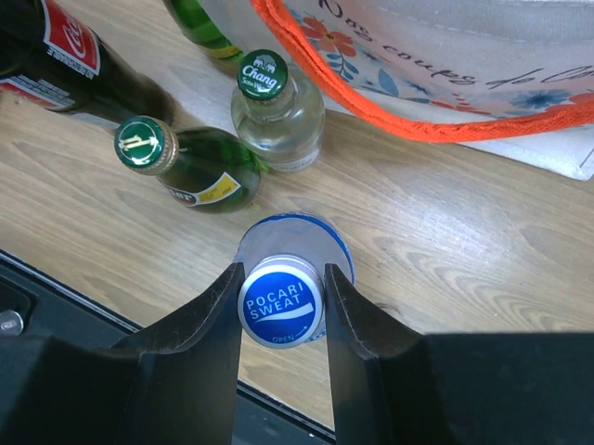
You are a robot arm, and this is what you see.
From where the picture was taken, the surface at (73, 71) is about 0.22 m away.
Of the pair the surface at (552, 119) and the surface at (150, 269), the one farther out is the surface at (150, 269).
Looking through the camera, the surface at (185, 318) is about 0.09 m away.
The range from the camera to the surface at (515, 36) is 0.13 m.
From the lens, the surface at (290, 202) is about 0.36 m away.
